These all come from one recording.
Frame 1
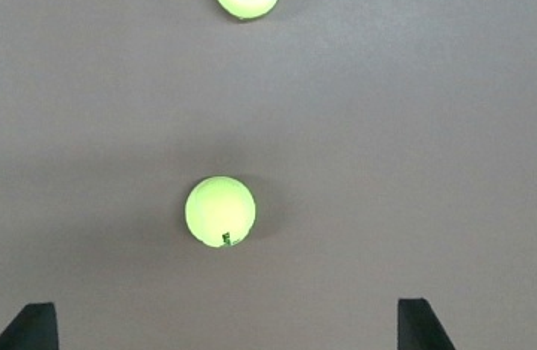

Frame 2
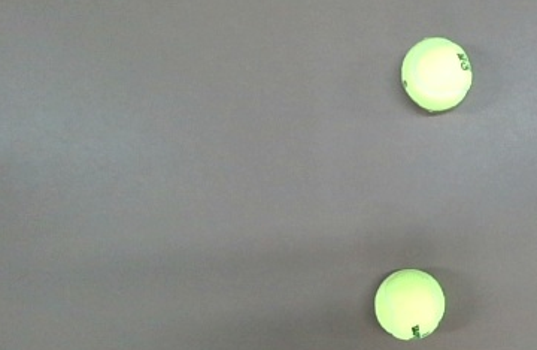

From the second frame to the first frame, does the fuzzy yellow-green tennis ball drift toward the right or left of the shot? left
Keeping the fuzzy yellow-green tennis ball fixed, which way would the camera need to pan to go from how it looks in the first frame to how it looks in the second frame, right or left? left
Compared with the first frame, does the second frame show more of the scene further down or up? up
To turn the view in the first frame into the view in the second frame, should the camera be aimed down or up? up
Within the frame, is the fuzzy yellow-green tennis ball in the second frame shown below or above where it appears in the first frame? below
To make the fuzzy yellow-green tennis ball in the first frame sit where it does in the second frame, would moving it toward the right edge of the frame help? yes
